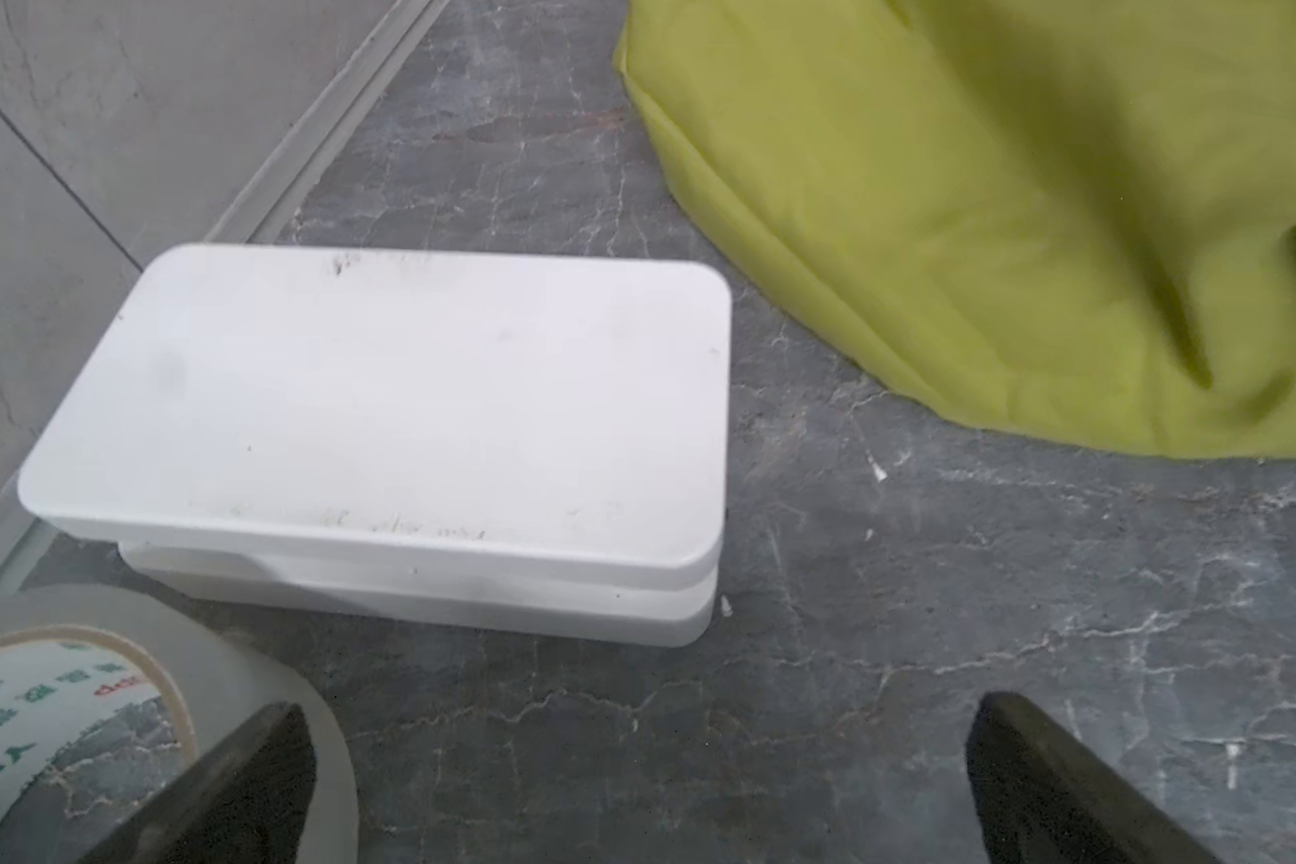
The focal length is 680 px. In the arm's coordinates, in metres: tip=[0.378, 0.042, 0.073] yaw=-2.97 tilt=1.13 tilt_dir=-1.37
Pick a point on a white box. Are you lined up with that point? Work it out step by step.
White box: pixel (399, 417)
Going straight down, the gripper lands at: (659, 820)
Error right in the image ~ -0.049 m
Error up in the image ~ 0.059 m
Image right, in the arm's axes = (cos(yaw), sin(yaw)) = (cos(-2.97), sin(-2.97)) = (-0.985, -0.171)
Image up, in the arm's axes = (-sin(yaw), cos(yaw)) = (0.171, -0.985)
Move = error right * image right + error up * image up = -0.049 * (-0.985, -0.171) + 0.059 * (0.171, -0.985) = (0.058, -0.050) m
Goal = tip + move = (0.378, 0.042) + (0.058, -0.050) = (0.436, -0.008) m
Length of the move = sqrt(0.058**2 + (-0.050)**2) = 0.077 m
Lined up (within 0.02 m)? 0.077 >= 0.02, so no
